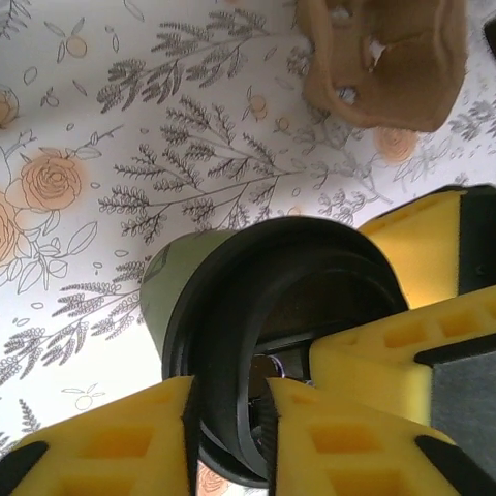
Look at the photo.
Relative to where the gripper currently aims, the moulded brown tray at pixel [385, 62] lies 10 cm right and 7 cm up.
The fingertips would come level with the black lid at pixel [230, 310] after a forward move of 3 cm.
The remaining forward travel before the fingers are even with the moulded brown tray at pixel [385, 62] is 21 cm.
